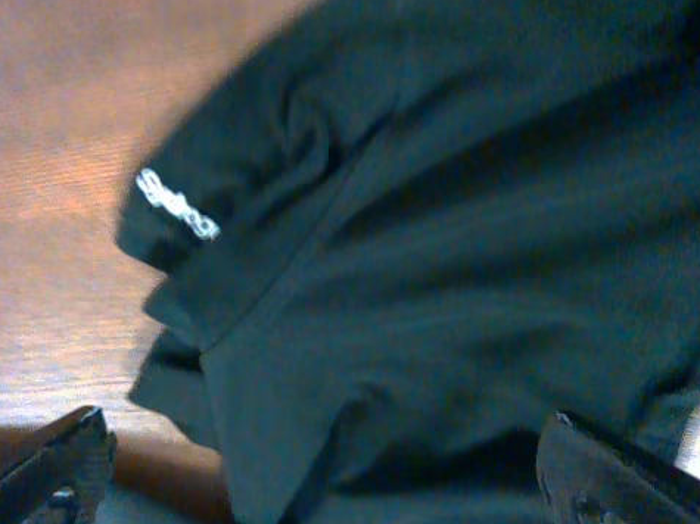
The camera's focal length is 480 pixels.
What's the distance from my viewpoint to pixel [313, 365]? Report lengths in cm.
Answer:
Approximately 22.5 centimetres
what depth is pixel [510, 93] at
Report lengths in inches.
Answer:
Approximately 8.3 inches
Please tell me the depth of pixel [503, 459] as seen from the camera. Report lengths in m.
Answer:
Approximately 0.223 metres
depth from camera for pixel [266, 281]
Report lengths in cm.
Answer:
Approximately 21.8 centimetres
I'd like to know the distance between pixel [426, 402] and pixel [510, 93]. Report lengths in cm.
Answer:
Approximately 14.3 centimetres
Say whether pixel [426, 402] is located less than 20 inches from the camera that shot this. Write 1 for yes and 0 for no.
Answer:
1
